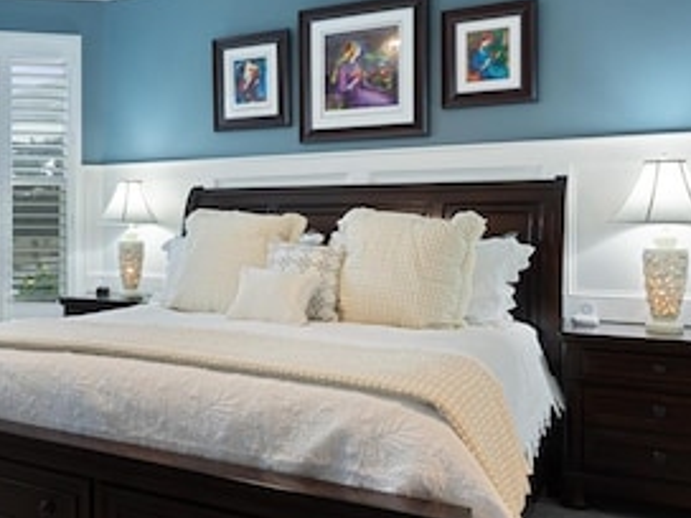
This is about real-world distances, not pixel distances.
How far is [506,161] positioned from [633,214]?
2.34 ft

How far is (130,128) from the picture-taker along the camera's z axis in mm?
5351

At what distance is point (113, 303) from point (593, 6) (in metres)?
3.00

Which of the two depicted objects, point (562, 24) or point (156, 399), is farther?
point (562, 24)

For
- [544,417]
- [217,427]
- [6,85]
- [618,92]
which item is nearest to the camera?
[217,427]

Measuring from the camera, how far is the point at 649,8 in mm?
4188

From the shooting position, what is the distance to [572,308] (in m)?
4.27

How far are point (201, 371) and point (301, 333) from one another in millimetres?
701

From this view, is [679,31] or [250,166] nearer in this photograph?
[679,31]

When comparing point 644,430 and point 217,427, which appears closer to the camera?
point 217,427

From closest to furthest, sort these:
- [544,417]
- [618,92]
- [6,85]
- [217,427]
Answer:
[217,427] < [544,417] < [618,92] < [6,85]

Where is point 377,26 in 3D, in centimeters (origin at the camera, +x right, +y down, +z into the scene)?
(15, -131, 468)

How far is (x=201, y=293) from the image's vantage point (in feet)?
12.8

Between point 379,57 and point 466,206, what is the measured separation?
3.40 feet

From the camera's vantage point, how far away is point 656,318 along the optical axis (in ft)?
12.8

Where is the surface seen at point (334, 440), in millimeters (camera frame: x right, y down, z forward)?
(-42, 483, 2213)

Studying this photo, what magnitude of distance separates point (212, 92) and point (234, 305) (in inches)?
78.7

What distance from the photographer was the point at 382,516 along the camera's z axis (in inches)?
80.4

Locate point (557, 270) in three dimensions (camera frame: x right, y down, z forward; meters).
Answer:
(0.95, 0.05, 4.11)

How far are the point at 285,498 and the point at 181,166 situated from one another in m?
3.39

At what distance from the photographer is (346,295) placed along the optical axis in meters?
3.67

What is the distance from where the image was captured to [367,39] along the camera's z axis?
4717 millimetres

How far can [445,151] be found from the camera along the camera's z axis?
4.56 meters
